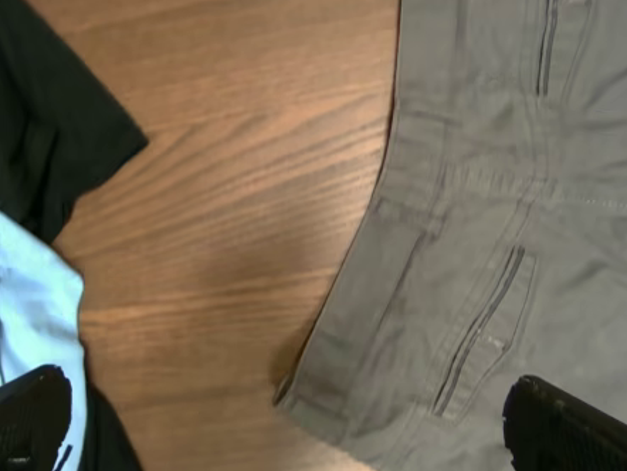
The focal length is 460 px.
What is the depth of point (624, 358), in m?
0.31
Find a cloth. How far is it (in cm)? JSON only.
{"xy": [542, 263], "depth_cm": 32.2}
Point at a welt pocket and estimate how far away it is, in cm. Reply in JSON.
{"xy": [485, 344], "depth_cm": 32.3}
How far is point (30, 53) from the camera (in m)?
0.34
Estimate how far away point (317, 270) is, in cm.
33.4
